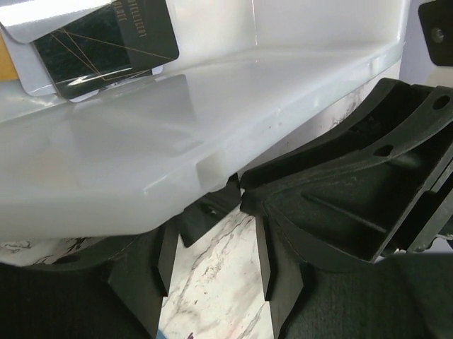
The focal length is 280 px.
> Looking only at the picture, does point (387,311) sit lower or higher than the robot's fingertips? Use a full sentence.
Point (387,311) is lower in the picture.
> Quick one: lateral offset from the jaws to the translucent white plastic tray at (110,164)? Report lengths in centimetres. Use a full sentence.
In the left-right direction, the translucent white plastic tray at (110,164) is displaced from the claw by 1.6cm left.
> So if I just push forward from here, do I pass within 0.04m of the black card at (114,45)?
no
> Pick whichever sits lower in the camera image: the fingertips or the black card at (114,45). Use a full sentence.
In the camera image, the fingertips appear lower than the black card at (114,45).
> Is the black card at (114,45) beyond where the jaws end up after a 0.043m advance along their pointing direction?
no
